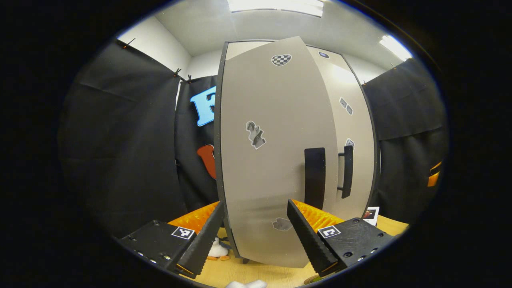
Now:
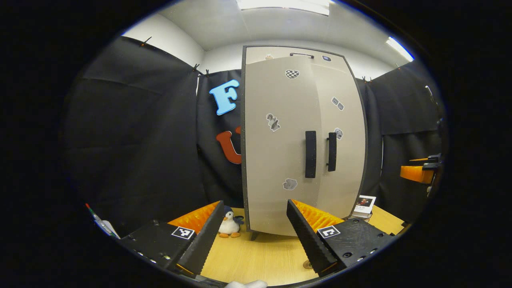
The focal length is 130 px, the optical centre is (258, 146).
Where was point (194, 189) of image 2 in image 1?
[176, 208]
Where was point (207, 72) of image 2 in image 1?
[189, 77]
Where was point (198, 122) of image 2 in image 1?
[178, 133]
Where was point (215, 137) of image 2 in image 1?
[196, 151]
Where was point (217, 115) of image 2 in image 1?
[198, 126]
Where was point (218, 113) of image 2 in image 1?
[199, 123]
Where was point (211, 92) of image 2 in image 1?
[192, 99]
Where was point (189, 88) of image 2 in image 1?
[168, 95]
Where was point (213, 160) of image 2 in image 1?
[195, 176]
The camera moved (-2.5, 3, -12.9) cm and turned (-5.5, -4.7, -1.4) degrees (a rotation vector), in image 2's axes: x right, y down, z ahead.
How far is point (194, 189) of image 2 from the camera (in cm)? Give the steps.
Same point in image 1: (176, 208)
Lens distortion: too large to triangulate
Depth ≈ 93.9 cm
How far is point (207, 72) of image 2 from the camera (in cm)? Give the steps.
Same point in image 1: (189, 77)
Lens distortion: too large to triangulate
Depth ≈ 98.3 cm
